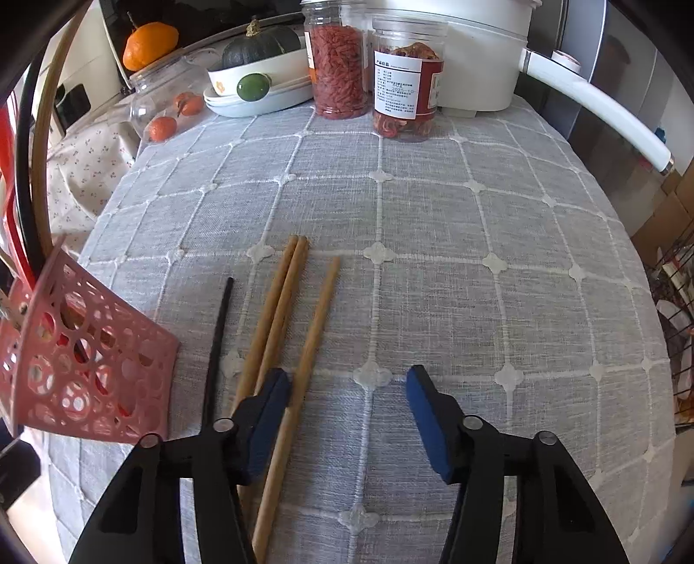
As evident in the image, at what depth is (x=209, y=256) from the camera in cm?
15.8

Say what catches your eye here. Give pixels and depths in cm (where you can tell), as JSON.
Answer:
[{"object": "white pot", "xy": [477, 57]}, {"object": "single wooden chopstick", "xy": [317, 330], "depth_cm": 13.4}, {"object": "black chopstick", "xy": [219, 339], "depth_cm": 13.3}, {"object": "squash", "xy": [256, 78]}, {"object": "holder", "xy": [78, 356]}]

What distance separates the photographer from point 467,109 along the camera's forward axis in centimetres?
20.5

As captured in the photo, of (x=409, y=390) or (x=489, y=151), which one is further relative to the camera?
(x=489, y=151)

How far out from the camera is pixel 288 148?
0.202m

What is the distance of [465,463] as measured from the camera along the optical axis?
6.2 cm

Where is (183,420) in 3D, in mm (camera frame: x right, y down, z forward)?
(-91, 63, 116)

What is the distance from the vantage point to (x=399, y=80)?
0.477 feet

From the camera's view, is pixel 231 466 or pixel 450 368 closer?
pixel 231 466

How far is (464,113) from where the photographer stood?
212mm

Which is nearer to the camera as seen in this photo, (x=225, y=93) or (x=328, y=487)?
(x=328, y=487)

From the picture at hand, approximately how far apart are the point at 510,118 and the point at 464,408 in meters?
0.328

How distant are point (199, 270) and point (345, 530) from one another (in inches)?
6.74

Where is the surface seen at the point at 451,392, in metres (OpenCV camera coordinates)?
(0.049, 0.042, 0.116)

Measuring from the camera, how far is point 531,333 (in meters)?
0.124

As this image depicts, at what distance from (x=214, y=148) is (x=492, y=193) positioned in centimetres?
26.6

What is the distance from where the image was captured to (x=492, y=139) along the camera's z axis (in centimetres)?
19.8

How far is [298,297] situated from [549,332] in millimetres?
146
